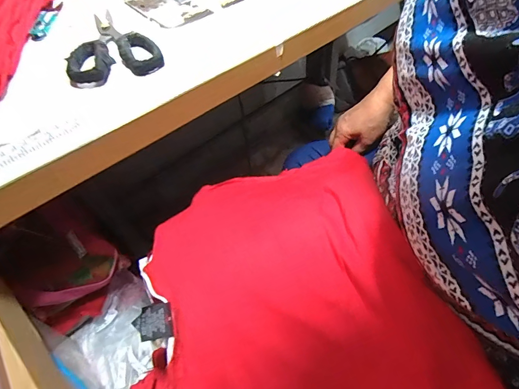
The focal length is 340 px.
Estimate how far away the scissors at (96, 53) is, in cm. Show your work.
Edge pixels: (66, 58), (164, 58)
Actual span parallel to the image plane ≈ 11.8 cm
Span in the image = 164 - 66 = 98 px
Distance = focal length * actual span / span in the image = 340 * 11.8 / 98 = 40.9 cm
